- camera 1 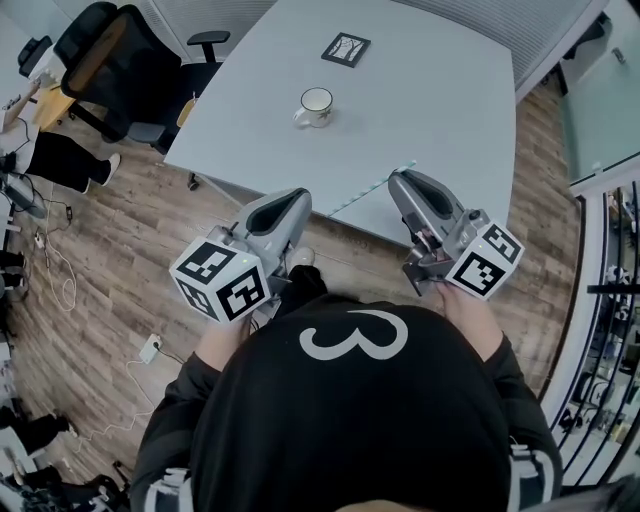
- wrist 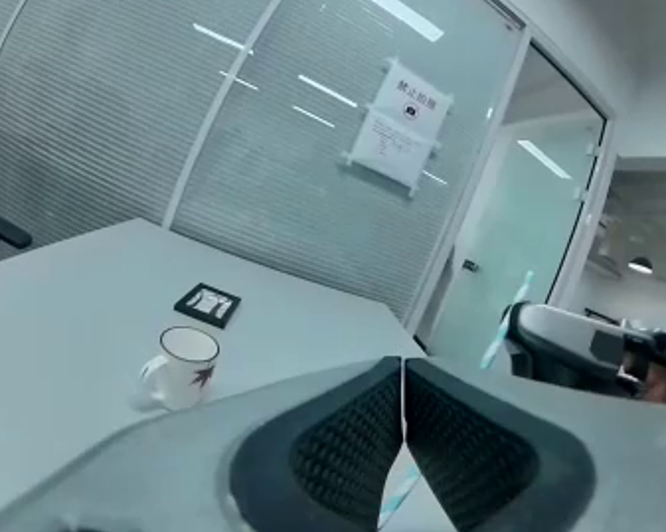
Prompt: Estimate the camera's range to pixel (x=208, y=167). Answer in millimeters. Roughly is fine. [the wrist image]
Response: 1083 mm.

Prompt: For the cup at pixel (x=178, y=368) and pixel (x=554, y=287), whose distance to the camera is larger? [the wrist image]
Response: Pixel (x=554, y=287).

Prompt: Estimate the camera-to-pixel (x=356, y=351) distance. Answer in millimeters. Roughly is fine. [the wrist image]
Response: 777 mm.

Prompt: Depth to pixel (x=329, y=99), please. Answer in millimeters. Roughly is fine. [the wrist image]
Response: 1073 mm.

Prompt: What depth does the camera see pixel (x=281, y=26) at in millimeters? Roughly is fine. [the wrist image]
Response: 956 mm.

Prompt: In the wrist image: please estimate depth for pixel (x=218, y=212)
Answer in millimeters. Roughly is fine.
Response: 1138 mm.

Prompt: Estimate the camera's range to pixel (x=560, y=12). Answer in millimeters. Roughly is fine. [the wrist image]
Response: 1040 mm.

